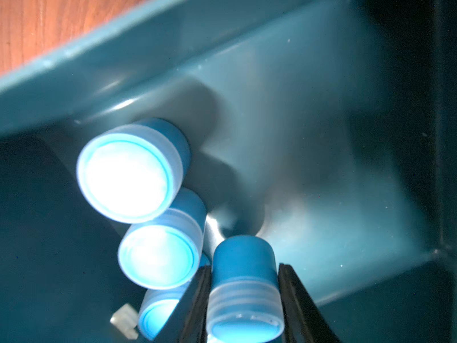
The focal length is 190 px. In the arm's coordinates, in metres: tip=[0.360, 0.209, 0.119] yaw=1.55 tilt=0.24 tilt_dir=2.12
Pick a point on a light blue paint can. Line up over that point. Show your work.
Light blue paint can: at (244, 284)
Spot straight below the gripper: (249, 279)
Gap right in the picture ≈ -0.005 m
Gap up in the picture ≈ 0.014 m (measured in the arm's xy plane; from this camera angle, the point appears below the landing spot)
Picture right, in the arm's axes = (cos(yaw), sin(yaw)) = (cos(1.55), sin(1.55)) = (0.021, 1.000)
Picture up, in the arm's axes = (-sin(yaw), cos(yaw)) = (-1.000, 0.021)
Move = gap right × picture right + gap up × picture up = -0.005 × (0.021, 1.000) + 0.014 × (-1.000, 0.021) = (-0.014, -0.005) m
New position = tip + move = (0.360, 0.209) + (-0.014, -0.005) = (0.346, 0.204) m
Distance to move = √((-0.014)² + (-0.005)²) = 0.015 m
Lined up before moving (within 0.02 m)? 0.015 < 0.02, so yes
